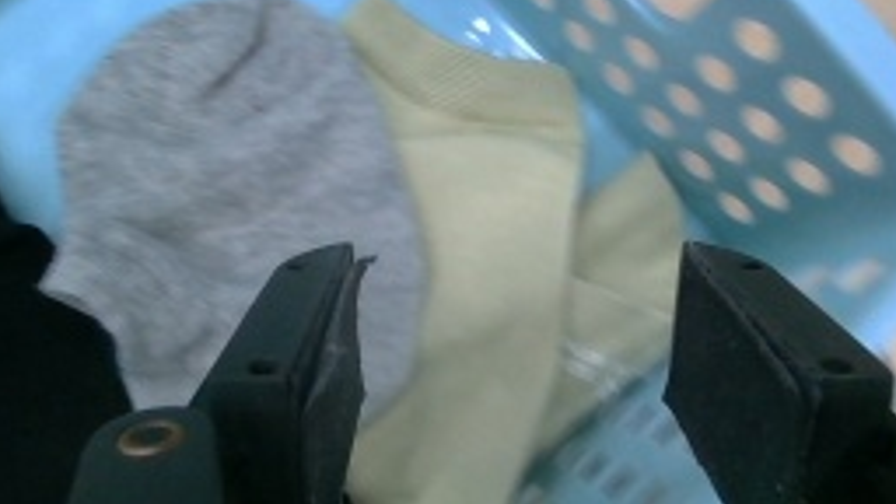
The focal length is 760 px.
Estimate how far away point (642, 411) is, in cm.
16.9
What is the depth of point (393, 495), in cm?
18.6
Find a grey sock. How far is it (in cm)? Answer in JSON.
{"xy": [225, 145], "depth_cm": 18.3}
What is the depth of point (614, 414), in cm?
17.7
